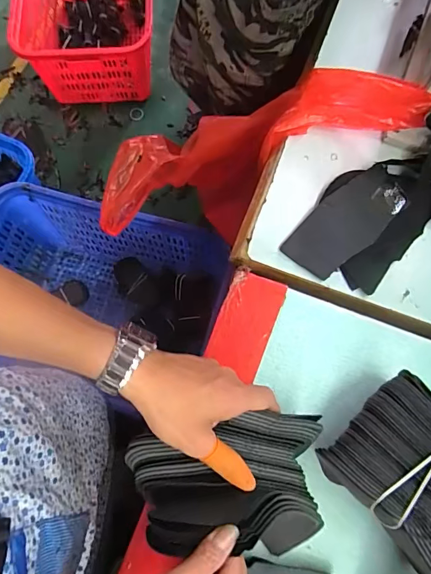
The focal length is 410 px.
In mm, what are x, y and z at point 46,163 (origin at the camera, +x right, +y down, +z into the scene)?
(-568, -414, 1388)

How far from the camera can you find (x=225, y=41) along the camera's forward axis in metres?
0.670

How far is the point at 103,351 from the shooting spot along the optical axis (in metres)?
0.304

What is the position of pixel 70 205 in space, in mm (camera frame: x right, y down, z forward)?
(-364, -206, 1039)

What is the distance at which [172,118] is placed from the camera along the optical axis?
140.6 centimetres

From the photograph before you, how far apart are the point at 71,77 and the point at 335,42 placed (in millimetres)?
971

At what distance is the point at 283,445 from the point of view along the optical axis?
360mm

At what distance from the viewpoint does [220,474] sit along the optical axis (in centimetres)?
32.5

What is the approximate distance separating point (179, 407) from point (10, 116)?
1468 millimetres

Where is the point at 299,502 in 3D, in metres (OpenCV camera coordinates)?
(0.073, 0.187, 0.358)

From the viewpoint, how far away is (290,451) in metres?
0.363

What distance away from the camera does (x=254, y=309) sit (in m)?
0.457

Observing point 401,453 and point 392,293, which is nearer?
point 401,453

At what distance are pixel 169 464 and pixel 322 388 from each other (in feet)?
0.587

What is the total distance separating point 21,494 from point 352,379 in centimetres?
32.7

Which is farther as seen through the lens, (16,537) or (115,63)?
(115,63)

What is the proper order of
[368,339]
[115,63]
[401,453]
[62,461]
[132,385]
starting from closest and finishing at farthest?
[132,385], [401,453], [62,461], [368,339], [115,63]

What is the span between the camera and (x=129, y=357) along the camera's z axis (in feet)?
0.986

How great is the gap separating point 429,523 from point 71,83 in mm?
1447

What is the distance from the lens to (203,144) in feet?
2.296

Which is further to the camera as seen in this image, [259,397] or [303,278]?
[303,278]

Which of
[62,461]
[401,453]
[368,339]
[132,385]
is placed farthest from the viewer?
[368,339]

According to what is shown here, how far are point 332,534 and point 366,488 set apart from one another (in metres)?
0.102
